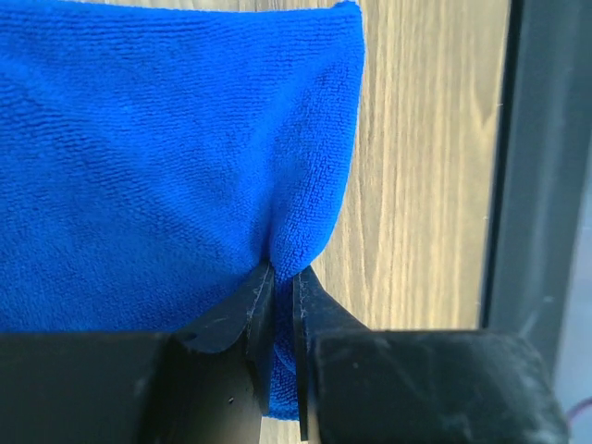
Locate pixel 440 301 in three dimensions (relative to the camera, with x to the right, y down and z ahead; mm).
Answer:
(92, 48, 232)

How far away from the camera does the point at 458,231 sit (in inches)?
9.00

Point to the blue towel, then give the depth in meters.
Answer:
(140, 166), 0.107 meters

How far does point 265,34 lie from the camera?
0.111 m

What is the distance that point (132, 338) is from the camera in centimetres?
3.9

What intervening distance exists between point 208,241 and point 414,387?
99 mm

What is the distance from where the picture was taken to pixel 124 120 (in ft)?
0.339

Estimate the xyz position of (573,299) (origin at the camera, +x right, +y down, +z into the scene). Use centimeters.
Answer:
(26.9, 7.0, 35.0)

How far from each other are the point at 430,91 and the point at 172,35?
14.0cm

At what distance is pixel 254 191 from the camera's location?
0.412 ft

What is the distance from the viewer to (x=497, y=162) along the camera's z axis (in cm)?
23.9

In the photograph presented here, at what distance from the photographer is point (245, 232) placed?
128 mm

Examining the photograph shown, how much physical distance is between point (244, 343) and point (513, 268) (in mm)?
262

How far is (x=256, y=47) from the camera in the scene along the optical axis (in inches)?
4.36

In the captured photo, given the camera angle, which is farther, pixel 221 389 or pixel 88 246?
pixel 88 246

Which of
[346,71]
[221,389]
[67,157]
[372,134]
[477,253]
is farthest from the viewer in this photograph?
[477,253]

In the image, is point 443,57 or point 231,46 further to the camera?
point 443,57

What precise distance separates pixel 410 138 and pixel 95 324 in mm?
164
